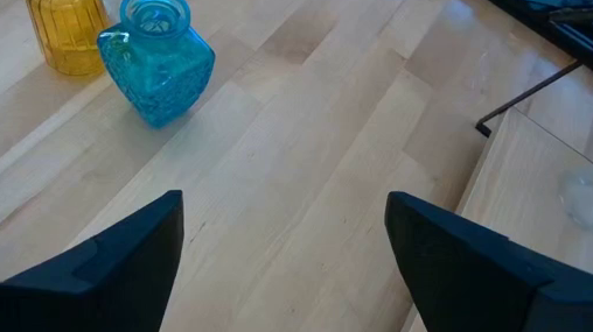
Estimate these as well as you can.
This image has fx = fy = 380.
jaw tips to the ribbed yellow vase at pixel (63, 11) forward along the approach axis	21 centimeters
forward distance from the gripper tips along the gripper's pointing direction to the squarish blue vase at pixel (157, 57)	18 centimeters
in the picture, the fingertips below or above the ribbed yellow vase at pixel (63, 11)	below
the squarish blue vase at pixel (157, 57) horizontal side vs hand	left
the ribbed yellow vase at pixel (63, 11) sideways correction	16 centimeters to the left
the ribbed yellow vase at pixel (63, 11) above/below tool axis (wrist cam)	5 centimeters up
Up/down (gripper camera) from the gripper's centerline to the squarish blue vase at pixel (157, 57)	up
